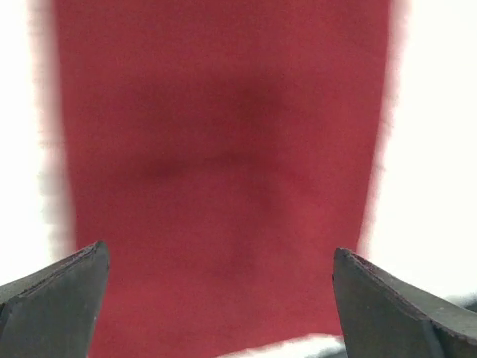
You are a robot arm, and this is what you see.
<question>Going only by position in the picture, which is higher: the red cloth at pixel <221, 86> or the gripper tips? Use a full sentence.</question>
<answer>In the picture, the red cloth at pixel <221, 86> appears higher than the gripper tips.</answer>
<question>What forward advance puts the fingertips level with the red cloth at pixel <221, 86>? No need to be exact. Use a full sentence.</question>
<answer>Along the gripper's pointing direction, the red cloth at pixel <221, 86> lies ahead of the fingertips by 13 centimetres.</answer>
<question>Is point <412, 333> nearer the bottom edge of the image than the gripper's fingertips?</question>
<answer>Yes.</answer>
